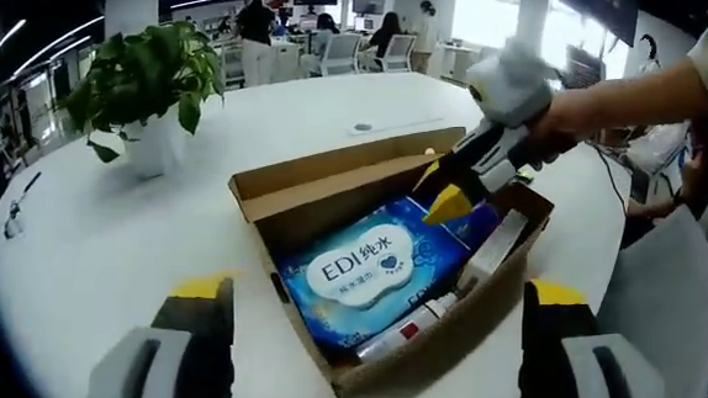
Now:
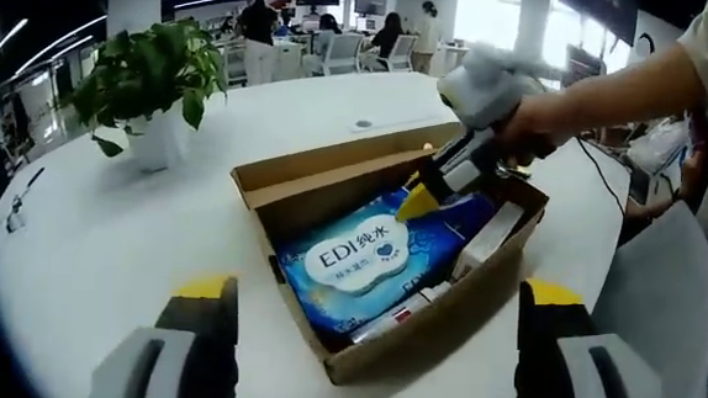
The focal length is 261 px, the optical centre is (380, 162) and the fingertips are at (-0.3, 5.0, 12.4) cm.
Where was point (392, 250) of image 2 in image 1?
[397, 263]
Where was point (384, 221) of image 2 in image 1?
[387, 231]
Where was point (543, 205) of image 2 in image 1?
[548, 213]
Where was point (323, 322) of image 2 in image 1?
[327, 336]
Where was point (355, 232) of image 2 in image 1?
[358, 243]
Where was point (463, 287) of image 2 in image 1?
[469, 301]
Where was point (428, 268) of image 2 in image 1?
[433, 280]
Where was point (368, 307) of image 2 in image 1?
[373, 321]
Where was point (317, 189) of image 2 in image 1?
[320, 199]
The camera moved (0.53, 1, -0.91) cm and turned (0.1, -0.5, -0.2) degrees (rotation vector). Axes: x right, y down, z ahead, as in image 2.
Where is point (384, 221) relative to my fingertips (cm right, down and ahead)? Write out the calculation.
In image 1: (387, 231)
Lens distortion: too large to triangulate
Depth by eye ≈ 27.2 cm
Right of the camera ≈ 0.4 cm
Down from the camera ≈ 6.3 cm
Offset = (right, down, depth) - fingertips = (0.4, 6.3, 27.2) - (-0.3, 5.0, 12.4) = (0.7, 1.3, 14.8) cm
If I closed now, would that point be between the fingertips? no
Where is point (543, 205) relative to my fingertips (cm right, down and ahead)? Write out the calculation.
In image 1: (548, 213)
Lens distortion: too large to triangulate
Depth by eye ≈ 26.2 cm
Right of the camera ≈ 19.3 cm
Down from the camera ≈ 5.1 cm
Offset = (right, down, depth) - fingertips = (19.3, 5.1, 26.2) - (-0.3, 5.0, 12.4) = (19.6, 0.1, 13.8) cm
If I closed now, would that point be between the fingertips? no
